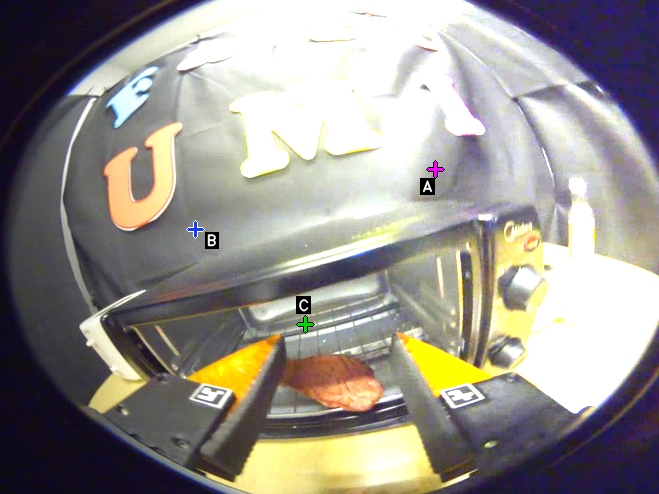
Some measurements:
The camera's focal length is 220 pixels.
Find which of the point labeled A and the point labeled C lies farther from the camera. the point labeled A
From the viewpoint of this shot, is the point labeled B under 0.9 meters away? yes
